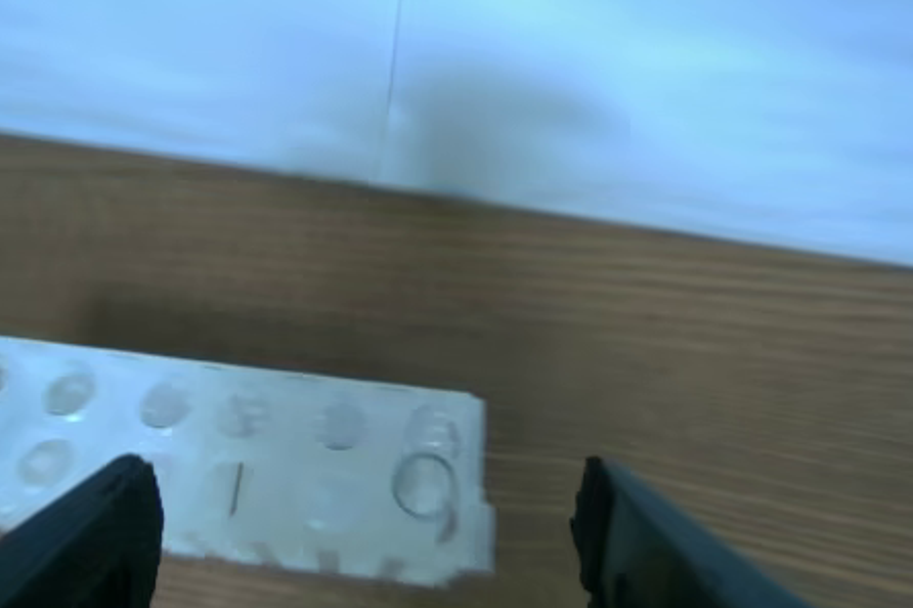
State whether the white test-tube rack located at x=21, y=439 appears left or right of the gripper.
left
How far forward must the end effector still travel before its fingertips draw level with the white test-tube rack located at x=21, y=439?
7.7 cm
